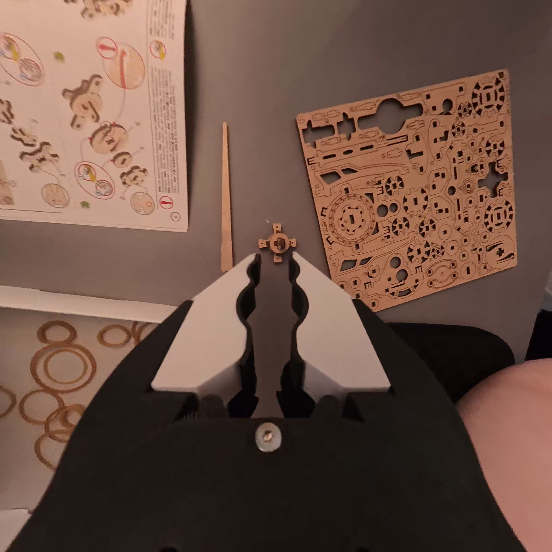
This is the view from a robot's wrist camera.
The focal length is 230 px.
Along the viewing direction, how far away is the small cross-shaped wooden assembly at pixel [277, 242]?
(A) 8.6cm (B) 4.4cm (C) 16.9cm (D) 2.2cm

C

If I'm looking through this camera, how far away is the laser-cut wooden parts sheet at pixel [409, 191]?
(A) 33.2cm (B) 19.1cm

B

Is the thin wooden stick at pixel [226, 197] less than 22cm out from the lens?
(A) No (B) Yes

B

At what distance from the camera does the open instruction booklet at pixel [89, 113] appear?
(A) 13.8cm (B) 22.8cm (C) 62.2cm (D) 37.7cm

A

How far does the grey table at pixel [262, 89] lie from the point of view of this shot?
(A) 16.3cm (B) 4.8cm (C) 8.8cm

A

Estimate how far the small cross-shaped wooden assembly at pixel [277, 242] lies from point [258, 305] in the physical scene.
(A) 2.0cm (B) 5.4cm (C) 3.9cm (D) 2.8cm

B

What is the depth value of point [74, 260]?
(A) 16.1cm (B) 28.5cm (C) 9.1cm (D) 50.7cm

A

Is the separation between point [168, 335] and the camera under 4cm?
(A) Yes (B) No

B

